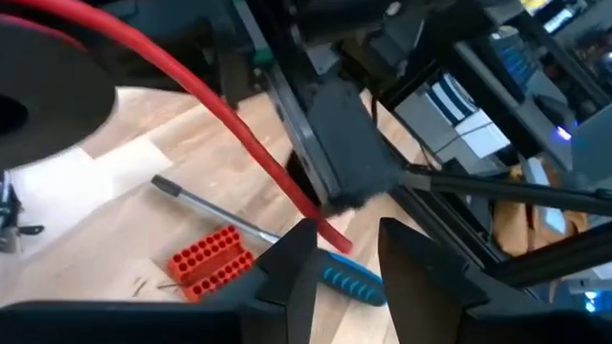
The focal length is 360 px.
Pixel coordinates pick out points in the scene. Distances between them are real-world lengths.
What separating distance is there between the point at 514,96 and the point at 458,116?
8.153 ft

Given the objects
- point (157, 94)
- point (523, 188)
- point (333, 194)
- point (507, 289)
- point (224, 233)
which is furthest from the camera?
point (523, 188)

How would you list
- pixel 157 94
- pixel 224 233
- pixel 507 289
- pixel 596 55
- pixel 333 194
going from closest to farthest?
pixel 507 289, pixel 333 194, pixel 224 233, pixel 157 94, pixel 596 55

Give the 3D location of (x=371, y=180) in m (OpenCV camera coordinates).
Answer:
(0.017, 0.002, 0.093)

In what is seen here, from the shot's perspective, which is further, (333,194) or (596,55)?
(596,55)

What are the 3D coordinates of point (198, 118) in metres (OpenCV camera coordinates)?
(-0.116, -0.057, 0.382)

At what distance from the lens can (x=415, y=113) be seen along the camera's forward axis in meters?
2.85

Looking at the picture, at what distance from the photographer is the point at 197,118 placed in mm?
381

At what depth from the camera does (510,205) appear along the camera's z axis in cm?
119.1

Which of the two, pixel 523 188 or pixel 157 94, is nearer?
pixel 157 94

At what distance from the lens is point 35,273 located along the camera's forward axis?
23.1 cm

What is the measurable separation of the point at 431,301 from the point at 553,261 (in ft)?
1.64

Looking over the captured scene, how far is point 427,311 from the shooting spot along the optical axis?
68mm

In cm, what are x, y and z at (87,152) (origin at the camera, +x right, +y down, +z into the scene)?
(-18.2, -1.6, 29.3)

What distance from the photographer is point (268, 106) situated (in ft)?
1.51

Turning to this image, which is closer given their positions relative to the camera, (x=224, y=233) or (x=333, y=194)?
(x=333, y=194)

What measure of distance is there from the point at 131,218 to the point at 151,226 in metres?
0.02

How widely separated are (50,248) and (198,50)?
210mm

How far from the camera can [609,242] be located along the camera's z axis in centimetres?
41.5

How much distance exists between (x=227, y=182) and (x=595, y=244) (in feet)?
1.45

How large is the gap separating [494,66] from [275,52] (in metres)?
0.79

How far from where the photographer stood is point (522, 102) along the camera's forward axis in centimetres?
75.1

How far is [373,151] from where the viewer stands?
9.5cm
